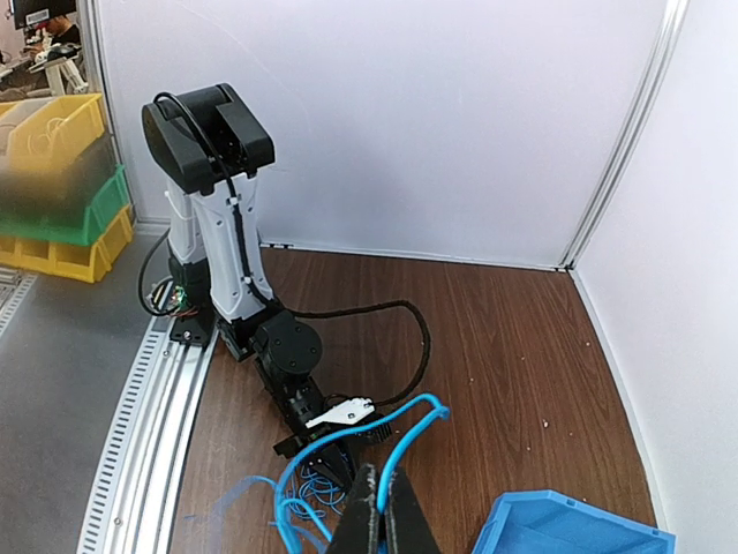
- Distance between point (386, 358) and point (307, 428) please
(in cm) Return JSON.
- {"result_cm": 22.5}
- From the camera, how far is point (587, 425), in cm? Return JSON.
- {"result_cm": 54.4}
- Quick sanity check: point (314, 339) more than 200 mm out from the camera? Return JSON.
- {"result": true}
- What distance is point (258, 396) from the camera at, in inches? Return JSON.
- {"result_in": 21.0}
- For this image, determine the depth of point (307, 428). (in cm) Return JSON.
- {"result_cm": 41.0}
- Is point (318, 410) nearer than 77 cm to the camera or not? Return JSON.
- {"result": true}
